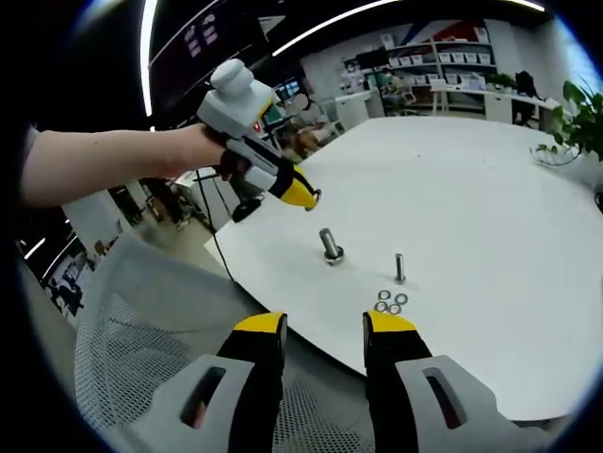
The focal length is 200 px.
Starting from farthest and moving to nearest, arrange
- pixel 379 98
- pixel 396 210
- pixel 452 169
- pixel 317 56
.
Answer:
pixel 317 56
pixel 379 98
pixel 452 169
pixel 396 210

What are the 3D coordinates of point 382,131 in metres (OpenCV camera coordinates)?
(0.324, -0.458, 0.856)

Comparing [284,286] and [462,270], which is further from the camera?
[284,286]

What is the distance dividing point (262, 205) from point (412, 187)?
467mm

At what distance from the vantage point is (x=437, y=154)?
0.526 m

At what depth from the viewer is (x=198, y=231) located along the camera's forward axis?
2.814m

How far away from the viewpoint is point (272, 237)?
0.486m

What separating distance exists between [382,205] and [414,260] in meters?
0.170

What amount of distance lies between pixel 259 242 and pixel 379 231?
291 mm

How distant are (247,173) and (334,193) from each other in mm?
365

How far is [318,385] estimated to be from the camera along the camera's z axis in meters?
0.195

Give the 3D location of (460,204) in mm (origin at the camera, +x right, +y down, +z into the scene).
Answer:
(306, -46, 339)

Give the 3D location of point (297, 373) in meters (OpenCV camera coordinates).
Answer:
(-0.025, 0.201, 0.217)

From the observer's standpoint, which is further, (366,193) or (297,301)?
(366,193)

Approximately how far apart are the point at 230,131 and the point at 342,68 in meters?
5.557

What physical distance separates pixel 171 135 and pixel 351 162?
58.7 centimetres

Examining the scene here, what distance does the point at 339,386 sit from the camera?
187 millimetres

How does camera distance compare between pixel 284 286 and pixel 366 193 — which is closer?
pixel 284 286

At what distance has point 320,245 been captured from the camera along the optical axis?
40.1 centimetres

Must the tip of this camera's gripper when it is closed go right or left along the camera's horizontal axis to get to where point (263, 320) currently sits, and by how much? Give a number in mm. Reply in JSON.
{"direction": "left", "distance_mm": 39}

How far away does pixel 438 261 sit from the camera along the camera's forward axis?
0.271 metres

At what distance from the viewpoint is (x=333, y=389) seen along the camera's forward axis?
18.6 centimetres

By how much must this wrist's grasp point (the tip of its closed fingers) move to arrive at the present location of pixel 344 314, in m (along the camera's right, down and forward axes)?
(0.031, 0.074, 0.141)

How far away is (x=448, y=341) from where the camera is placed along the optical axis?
0.177 metres

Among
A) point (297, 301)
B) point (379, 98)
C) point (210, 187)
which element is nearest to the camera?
point (297, 301)

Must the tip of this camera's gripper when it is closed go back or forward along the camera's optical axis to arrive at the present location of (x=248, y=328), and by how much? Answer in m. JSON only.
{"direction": "back", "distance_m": 0.042}

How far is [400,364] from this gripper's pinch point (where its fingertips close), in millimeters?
75
